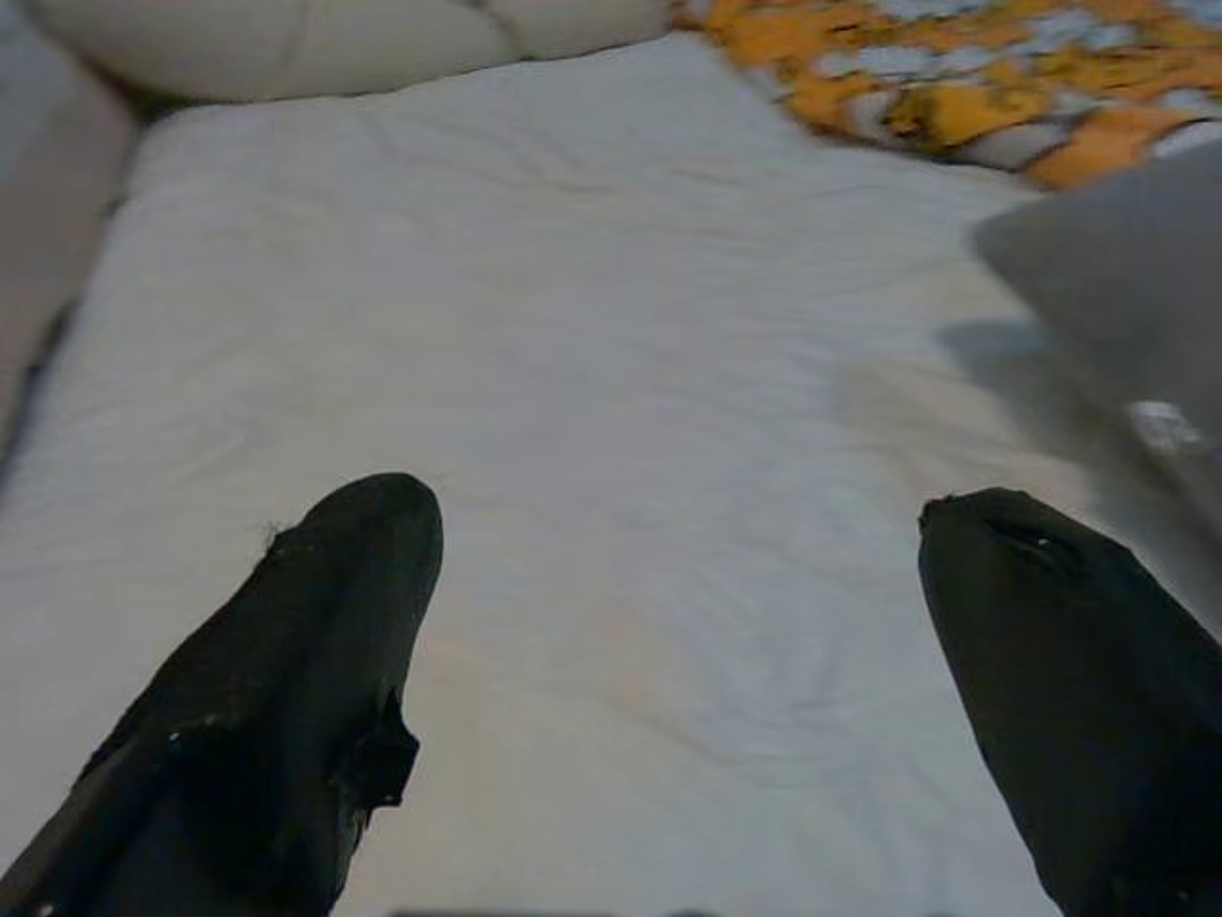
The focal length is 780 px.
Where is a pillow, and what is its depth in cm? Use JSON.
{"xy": [188, 48], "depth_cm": 84.0}
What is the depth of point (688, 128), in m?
0.767
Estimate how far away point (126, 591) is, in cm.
33.8
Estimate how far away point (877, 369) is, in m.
0.445
